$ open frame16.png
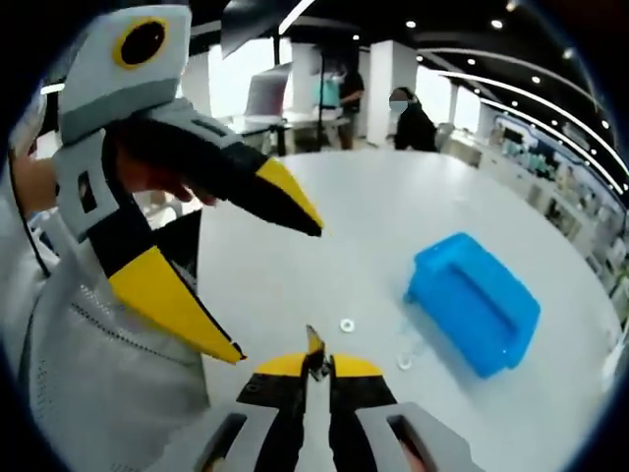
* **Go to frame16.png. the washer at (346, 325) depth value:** 21cm
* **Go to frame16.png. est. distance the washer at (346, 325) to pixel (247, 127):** 73cm
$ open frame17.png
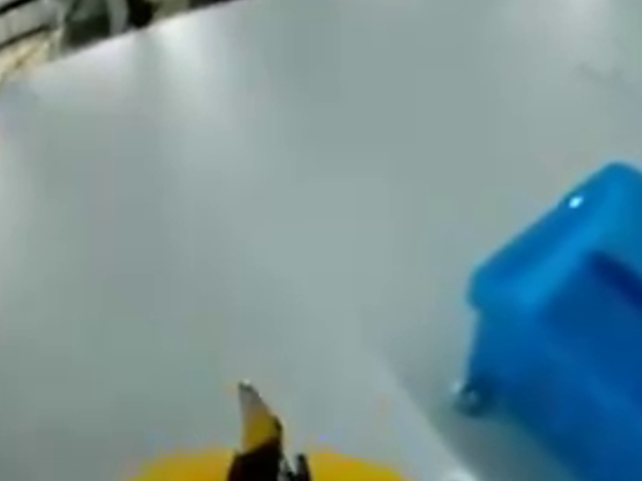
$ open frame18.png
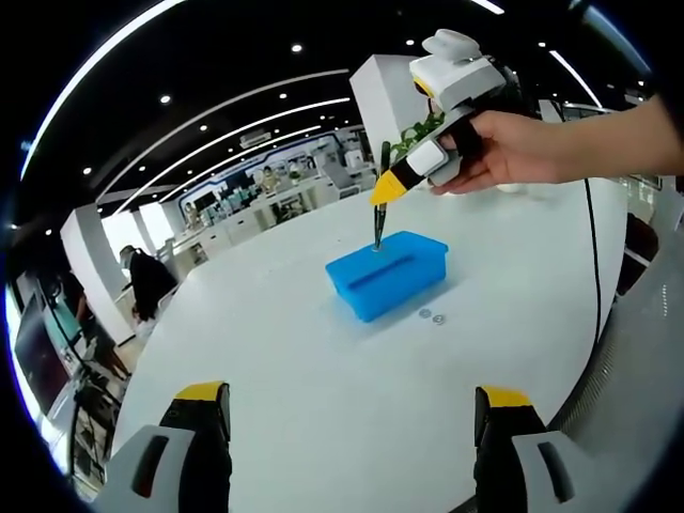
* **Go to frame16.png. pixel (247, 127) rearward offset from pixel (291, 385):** 56cm
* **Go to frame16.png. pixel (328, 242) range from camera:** 31cm
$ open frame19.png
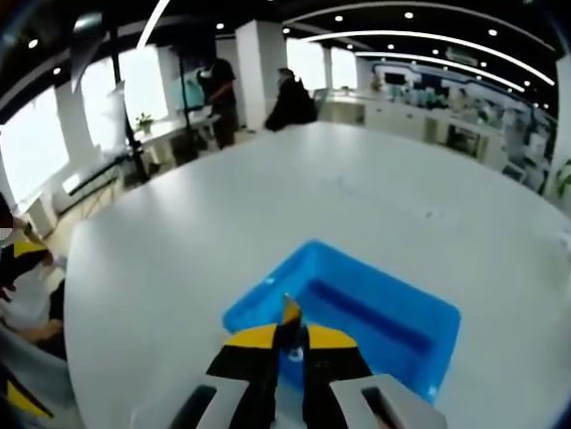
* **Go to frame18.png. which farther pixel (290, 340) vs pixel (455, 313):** Pixel (290, 340)
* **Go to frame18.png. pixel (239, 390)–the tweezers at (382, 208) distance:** 30cm
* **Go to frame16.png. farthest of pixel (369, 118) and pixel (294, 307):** Pixel (369, 118)
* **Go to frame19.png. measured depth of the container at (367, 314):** 19cm
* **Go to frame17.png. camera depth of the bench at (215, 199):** 31cm
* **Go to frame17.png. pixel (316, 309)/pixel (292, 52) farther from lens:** Pixel (292, 52)
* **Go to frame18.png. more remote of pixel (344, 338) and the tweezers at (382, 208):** Pixel (344, 338)
